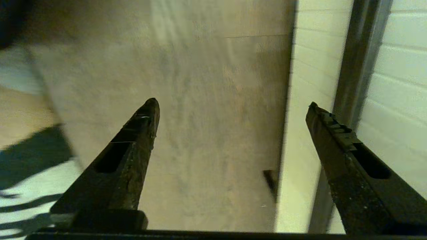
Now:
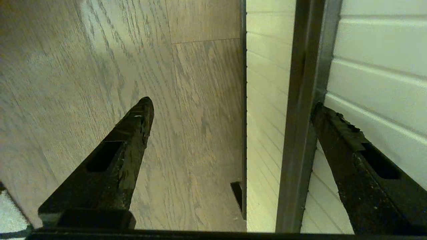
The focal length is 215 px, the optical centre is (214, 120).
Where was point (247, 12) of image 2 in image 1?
[296, 10]
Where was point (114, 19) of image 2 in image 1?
[177, 15]
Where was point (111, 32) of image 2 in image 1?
[173, 27]
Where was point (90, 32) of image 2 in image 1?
[157, 26]
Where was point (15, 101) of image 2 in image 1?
[92, 82]
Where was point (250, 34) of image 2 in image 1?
[298, 29]
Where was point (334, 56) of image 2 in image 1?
[382, 44]
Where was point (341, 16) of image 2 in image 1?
[391, 12]
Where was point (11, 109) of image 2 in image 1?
[88, 88]
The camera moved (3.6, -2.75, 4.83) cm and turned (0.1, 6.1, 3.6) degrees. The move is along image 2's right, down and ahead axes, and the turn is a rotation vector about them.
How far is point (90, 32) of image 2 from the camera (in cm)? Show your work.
Same point in image 1: (157, 26)
Lens distortion: small
Corrected for the turn = (157, 26) rotated by (-0.1, -6.1, -3.6) degrees = (126, 28)
Parallax in x = 126 - 90 = 36 px
Pixels from centre = 126 - 214 = -88 px
Depth = (focal length × move right - pixels from centre × move ahead) / parallax = (215 × 3.6 - (-88) × 4.83) / 36 = (774 - (-425.04)) / 36 = 1199.04 / 36 = 33.3 cm
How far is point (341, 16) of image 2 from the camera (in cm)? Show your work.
Same point in image 1: (391, 12)
Lens distortion: small
Corrected for the turn = (391, 12) rotated by (-0.1, -6.1, -3.6) degrees = (349, 11)
Parallax in x = 349 - 341 = 8 px, too small to triangulate
Depth by eye ≈ 11.8 cm
